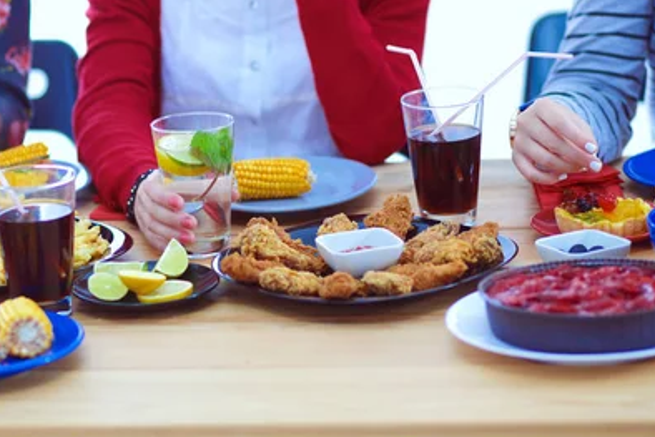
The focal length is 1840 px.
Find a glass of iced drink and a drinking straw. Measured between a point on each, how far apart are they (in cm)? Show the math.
Glass of iced drink: at (198, 171), depth: about 186.8 cm
Drinking straw: at (496, 82), depth: about 176.1 cm
Difference in the image plane: about 29.7 cm
Depth difference = 186.8 - 176.1 = 10.7 cm
Straight-line distance = sqrt(difference in the image plane^2 + depth difference^2) = sqrt(29.7^2 + 10.7^2) = 31.6 cm
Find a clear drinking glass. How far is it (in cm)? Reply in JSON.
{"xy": [37, 231], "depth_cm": 167.3}
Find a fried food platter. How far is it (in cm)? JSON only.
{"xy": [396, 283], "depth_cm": 166.7}
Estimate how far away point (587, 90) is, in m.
2.16
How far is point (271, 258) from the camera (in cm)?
176.4
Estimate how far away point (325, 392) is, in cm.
152.2
